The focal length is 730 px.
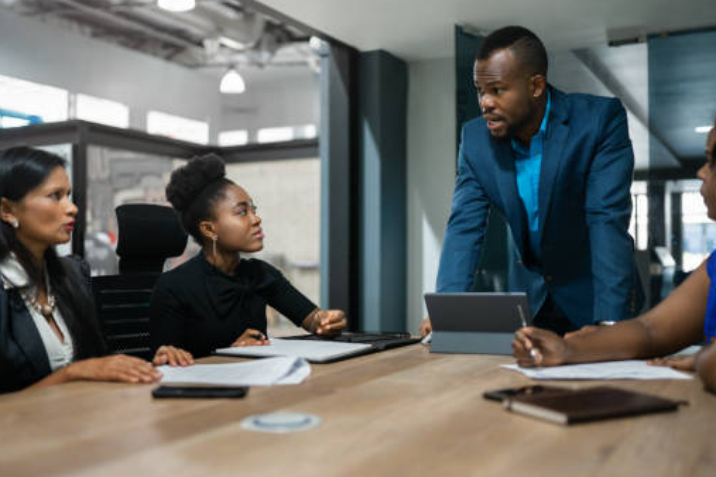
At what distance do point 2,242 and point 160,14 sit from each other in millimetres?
7473

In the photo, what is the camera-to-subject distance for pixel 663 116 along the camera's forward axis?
4.83 meters

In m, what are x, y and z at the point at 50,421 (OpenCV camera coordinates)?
(-0.44, 0.26, 1.02)

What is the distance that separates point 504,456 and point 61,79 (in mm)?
8953

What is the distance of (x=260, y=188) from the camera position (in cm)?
655

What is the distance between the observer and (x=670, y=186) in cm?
494

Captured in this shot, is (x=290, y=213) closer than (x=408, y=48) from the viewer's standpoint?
No

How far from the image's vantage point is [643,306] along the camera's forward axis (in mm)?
5019

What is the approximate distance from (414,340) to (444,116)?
359cm

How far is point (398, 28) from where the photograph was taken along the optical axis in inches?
190

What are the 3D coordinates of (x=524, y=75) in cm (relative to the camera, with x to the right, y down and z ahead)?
(52, -51, 230)

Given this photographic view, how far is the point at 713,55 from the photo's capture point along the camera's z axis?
15.7 ft

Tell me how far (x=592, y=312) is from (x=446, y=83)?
337 centimetres

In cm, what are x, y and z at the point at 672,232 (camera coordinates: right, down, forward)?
(213, -4, 495)

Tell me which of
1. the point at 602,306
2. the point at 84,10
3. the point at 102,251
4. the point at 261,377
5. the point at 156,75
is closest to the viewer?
the point at 261,377

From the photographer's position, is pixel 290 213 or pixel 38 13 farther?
pixel 38 13

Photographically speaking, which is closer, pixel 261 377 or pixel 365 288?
pixel 261 377

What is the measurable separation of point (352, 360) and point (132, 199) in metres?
4.92

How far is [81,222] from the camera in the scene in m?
4.74

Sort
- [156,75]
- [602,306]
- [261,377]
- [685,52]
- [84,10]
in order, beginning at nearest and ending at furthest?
[261,377]
[602,306]
[685,52]
[84,10]
[156,75]

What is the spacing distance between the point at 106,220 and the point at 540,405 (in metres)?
5.61

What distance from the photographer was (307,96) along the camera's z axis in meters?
11.7

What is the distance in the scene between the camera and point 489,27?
488 centimetres
